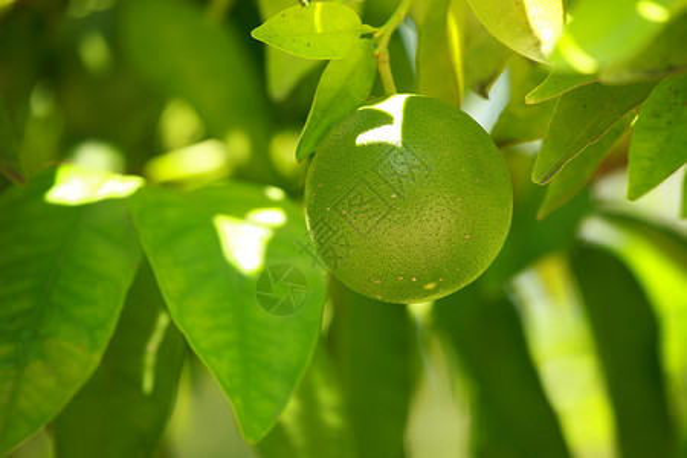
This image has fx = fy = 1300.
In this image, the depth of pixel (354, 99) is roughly 37.4 centimeters.
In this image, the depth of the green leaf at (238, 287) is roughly 40.2 centimeters.
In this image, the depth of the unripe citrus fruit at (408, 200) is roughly 35.2 centimeters.
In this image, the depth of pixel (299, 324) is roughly 40.2 centimeters.
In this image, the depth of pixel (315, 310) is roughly 40.5 centimeters.
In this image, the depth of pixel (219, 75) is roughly 58.9 centimeters.
